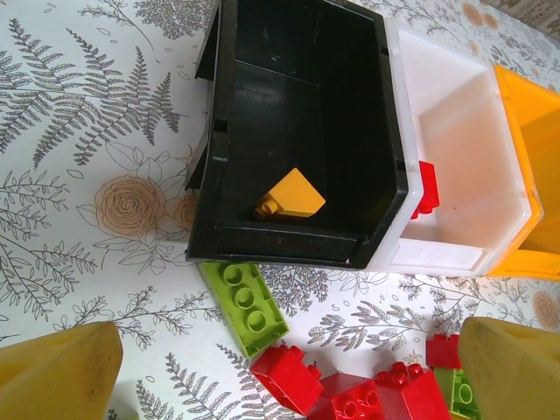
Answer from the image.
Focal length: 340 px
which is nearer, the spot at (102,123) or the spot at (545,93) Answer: That would be the spot at (102,123).
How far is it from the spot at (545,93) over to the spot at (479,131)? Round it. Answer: I get 10cm.
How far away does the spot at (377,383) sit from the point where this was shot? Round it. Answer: The camera is 24cm from the spot at (377,383).
